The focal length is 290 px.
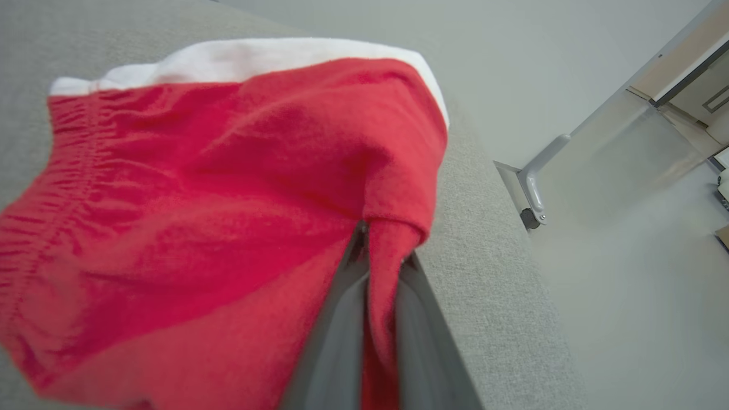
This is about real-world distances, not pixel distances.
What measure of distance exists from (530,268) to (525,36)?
0.620 m

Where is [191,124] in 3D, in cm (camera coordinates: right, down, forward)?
(-7.6, -3.5, 12.6)

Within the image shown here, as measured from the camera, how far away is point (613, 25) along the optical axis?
592 mm

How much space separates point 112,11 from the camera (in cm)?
21.6

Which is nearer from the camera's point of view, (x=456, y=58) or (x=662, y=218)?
(x=456, y=58)

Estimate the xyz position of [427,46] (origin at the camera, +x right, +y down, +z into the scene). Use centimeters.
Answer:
(14.3, -35.8, 64.7)

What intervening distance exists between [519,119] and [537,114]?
0.045m

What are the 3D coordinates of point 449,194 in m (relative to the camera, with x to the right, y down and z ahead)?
(0.073, -0.009, 0.250)

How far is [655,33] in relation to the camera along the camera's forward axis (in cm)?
59.5

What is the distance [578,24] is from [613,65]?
156 mm

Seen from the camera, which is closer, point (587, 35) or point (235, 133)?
point (235, 133)

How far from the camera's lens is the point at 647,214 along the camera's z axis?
1.233m

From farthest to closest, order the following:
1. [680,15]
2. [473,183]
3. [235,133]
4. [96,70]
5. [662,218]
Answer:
1. [662,218]
2. [680,15]
3. [473,183]
4. [96,70]
5. [235,133]

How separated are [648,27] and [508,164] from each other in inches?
17.54

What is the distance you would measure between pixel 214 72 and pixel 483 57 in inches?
27.47

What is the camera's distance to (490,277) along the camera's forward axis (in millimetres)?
208

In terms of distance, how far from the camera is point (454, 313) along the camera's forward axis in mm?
180

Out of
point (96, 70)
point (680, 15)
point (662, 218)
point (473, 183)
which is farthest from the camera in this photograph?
point (662, 218)

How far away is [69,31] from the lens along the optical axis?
0.607 ft

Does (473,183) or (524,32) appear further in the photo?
(524,32)

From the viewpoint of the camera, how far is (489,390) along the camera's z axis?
160 mm

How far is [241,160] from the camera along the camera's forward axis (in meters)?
0.120

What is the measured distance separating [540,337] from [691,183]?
2601mm
